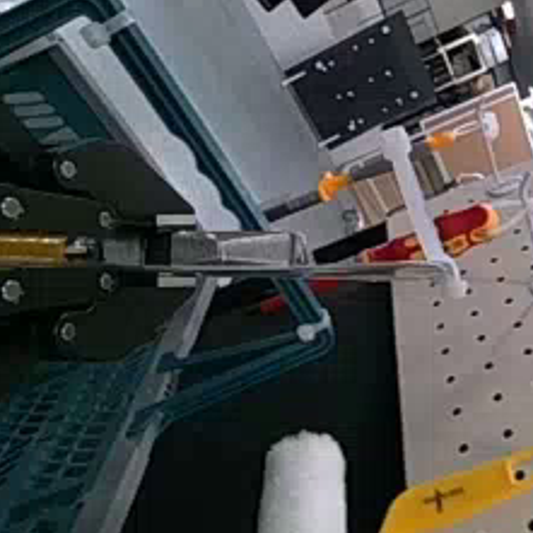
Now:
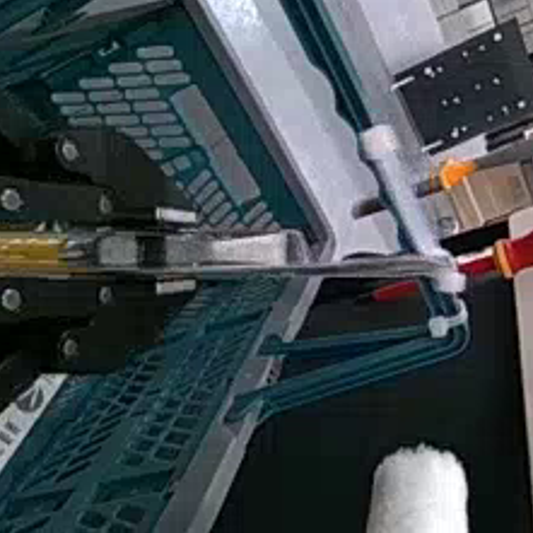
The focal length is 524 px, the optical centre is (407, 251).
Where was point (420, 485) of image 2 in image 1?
[303, 463]
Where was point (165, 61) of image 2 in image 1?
[35, 106]
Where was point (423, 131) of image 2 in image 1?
[319, 126]
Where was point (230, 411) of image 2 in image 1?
[131, 425]
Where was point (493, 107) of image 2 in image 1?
[387, 99]
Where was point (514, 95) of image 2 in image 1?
[408, 86]
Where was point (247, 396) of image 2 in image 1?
[148, 409]
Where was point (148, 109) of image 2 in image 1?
hidden
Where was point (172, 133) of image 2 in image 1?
hidden
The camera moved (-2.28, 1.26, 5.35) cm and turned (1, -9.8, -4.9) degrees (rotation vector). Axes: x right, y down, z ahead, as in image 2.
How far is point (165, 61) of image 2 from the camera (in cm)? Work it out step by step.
Same point in image 1: (35, 106)
Lens distortion: small
Without the rotation = (35, 106) rotated by (-1, 9.8, 4.9) degrees = (169, 104)
Disparity in y = 104 − 61 = 43 px
Pixels from centre = 104 − 251 = -147 px
Depth = (focal length × move down − pixels from centre × move ahead) / disparity = (524 × 1.26 − (-147) × 5.35) / 43 = (660.24 − (-786.45)) / 43 = 1446.69 / 43 = 33.6 cm
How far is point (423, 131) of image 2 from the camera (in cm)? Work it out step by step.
Same point in image 1: (319, 126)
Lens distortion: small
Without the rotation = (319, 126) rotated by (-1, 9.8, 4.9) degrees = (420, 134)
Disparity in x = 420 − 423 = -3 px, too small to triangulate
Depth ≈ 462.8 cm
